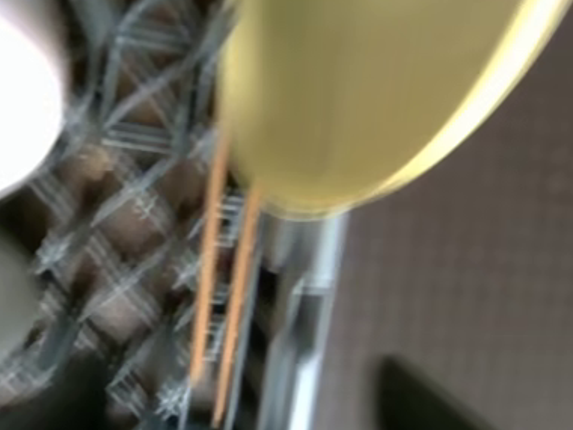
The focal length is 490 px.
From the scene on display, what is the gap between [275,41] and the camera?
0.223m

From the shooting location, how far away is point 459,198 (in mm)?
331

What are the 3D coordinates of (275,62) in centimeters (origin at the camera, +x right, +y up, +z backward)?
(-0.6, 7.0, -22.3)

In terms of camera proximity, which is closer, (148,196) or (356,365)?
(148,196)

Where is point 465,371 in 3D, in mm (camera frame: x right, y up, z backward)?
(120, -106, -347)

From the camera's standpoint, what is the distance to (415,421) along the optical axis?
0.246 feet

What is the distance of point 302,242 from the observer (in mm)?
227

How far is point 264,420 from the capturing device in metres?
0.246

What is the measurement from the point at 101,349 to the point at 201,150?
0.127 meters

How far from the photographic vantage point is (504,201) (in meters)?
0.340

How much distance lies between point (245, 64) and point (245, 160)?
46 mm

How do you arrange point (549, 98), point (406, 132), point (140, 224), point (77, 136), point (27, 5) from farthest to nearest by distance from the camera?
point (549, 98) > point (140, 224) > point (77, 136) > point (27, 5) > point (406, 132)

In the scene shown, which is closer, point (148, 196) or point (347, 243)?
point (148, 196)

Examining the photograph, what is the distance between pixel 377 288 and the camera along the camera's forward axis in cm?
32.2

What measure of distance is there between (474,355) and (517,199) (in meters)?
0.109

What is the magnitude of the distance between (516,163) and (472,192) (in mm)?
37

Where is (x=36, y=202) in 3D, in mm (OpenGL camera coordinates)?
(-136, 7, -254)

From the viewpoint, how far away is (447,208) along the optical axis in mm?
329

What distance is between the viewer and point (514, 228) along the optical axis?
344mm

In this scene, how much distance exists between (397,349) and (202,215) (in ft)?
0.517

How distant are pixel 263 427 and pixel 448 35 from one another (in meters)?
0.198

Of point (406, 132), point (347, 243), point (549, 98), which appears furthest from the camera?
point (549, 98)

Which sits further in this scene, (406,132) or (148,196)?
(148,196)
